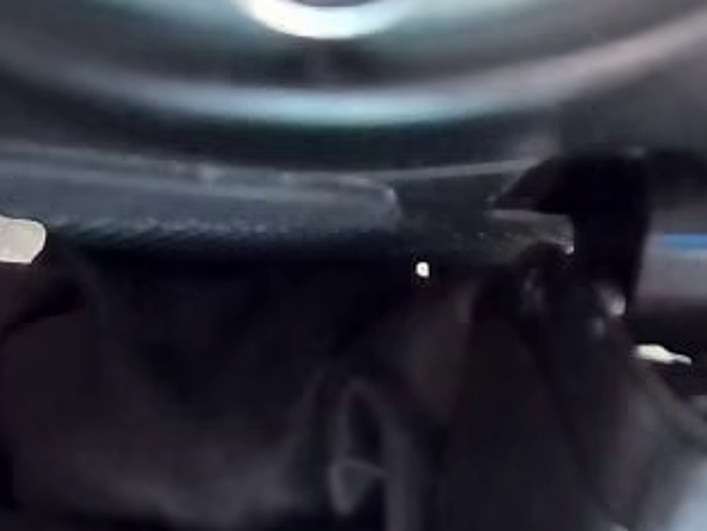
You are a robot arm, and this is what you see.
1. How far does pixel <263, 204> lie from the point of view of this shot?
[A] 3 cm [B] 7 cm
[B] 7 cm
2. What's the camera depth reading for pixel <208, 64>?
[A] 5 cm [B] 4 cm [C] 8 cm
[A] 5 cm
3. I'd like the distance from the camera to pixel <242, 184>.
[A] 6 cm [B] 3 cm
[A] 6 cm
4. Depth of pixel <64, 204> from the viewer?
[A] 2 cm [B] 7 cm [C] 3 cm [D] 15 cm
[B] 7 cm
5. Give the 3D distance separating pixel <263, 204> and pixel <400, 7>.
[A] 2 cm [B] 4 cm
[A] 2 cm
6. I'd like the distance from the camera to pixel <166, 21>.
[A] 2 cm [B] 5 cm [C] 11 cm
[B] 5 cm
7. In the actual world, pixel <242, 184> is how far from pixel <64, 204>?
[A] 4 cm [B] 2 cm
[B] 2 cm
